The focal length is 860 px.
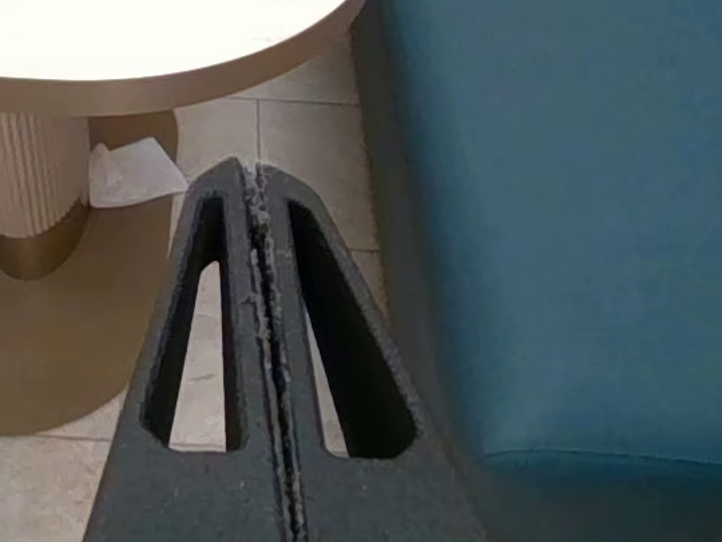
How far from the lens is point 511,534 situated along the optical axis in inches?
29.00

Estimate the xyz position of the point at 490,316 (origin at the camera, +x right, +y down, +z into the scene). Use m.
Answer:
(0.093, 0.034, 0.695)

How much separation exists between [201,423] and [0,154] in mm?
425

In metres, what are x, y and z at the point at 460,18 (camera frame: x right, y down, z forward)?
(0.100, -0.267, 0.932)

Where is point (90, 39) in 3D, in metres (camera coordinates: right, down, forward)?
(-0.116, -0.100, 0.351)

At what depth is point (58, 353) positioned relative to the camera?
108.3 centimetres

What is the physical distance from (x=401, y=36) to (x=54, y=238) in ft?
1.761

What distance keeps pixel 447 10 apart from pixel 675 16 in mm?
242

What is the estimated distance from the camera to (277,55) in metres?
0.373

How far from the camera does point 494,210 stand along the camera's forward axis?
0.758m

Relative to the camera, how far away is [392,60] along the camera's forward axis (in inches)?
36.93

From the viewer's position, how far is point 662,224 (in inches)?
30.54

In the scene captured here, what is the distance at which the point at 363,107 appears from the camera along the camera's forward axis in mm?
1136

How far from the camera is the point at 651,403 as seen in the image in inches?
26.08

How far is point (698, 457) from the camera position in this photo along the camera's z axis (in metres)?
0.663

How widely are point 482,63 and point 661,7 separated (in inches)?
9.44

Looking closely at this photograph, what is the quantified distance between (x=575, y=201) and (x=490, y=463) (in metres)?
0.251
